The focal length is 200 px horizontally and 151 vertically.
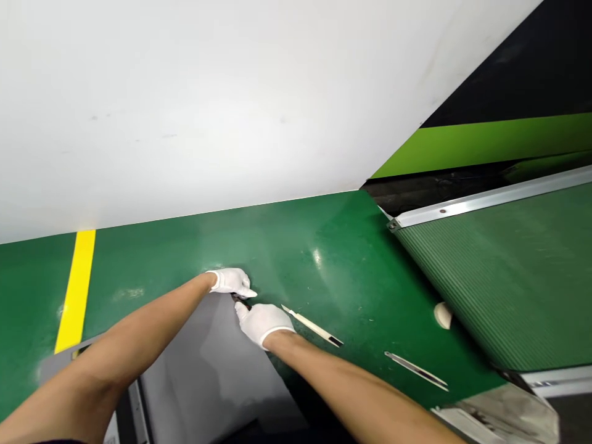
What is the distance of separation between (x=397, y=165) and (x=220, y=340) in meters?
1.120

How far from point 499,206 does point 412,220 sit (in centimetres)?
21.3

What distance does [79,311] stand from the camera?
409 mm

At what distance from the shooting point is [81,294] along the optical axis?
42.8cm

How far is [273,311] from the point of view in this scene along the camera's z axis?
15.54 inches

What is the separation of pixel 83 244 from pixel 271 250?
55.9 cm

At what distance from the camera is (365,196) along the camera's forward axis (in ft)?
2.546

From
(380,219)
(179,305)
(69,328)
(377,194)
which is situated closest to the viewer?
(179,305)

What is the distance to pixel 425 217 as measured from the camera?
0.583m

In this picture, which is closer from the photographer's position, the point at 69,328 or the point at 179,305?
the point at 179,305

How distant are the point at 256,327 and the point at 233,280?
0.422ft

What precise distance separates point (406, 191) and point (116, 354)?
2.192m

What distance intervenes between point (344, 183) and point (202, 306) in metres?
0.639

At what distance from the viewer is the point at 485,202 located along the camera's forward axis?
0.591 meters

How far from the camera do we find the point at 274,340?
0.333 meters

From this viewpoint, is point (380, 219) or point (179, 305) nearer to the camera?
point (179, 305)

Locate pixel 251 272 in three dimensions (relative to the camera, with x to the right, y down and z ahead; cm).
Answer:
(-12.8, 19.2, 54.5)

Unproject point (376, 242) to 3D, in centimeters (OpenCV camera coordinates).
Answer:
(25.2, 9.0, 67.8)

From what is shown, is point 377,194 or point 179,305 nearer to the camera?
point 179,305

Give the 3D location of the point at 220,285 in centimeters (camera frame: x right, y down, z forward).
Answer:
(-16.3, 17.9, 39.8)

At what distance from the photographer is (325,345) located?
465mm

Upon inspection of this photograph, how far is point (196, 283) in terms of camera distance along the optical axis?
1.150 ft

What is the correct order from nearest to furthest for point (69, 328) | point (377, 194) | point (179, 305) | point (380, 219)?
1. point (179, 305)
2. point (69, 328)
3. point (380, 219)
4. point (377, 194)
